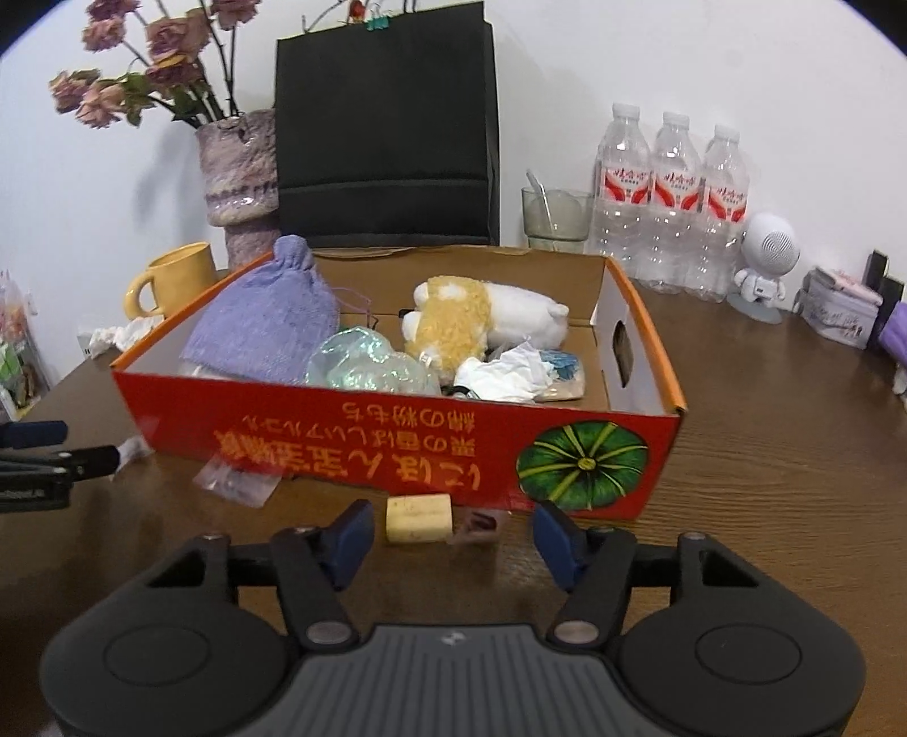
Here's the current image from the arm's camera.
Question: Do you know how wide the yellow block is?
Options: 3.1 centimetres | 10.6 centimetres | 5.8 centimetres
Answer: 3.1 centimetres

Question: What distance is the yellow block from the camera at?
Options: 19.5 centimetres | 27.6 centimetres
Answer: 19.5 centimetres

Question: How far away from the viewer does the plush toy at pixel column 461, row 318 sit?
Options: 18.1 centimetres | 42.9 centimetres | 27.9 centimetres | 11.8 centimetres
Answer: 27.9 centimetres

